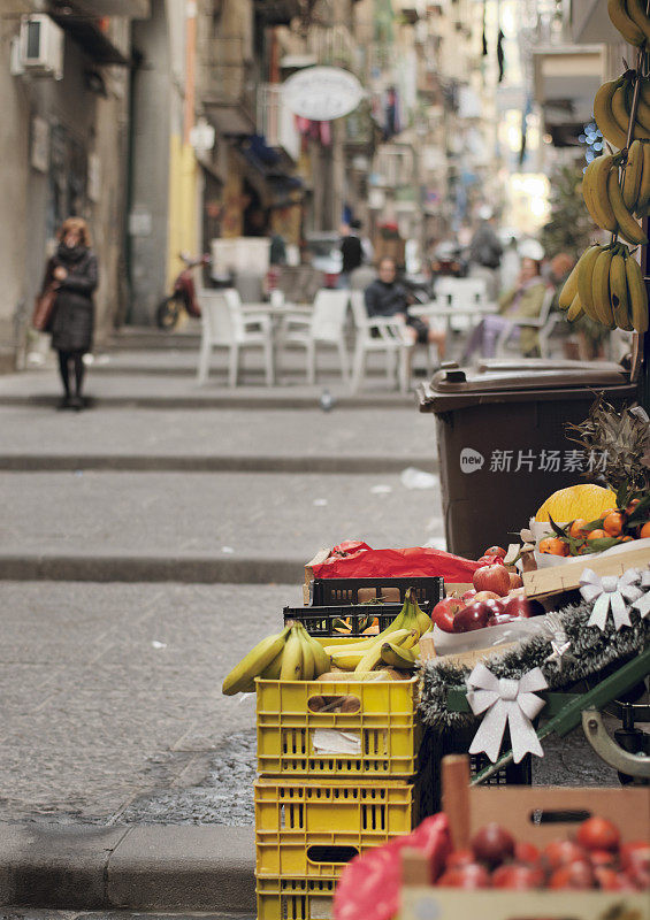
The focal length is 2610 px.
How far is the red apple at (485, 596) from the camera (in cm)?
666.4
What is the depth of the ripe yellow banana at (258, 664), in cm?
611.7
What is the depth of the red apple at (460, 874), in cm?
356.6
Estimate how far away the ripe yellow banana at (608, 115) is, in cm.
824.2
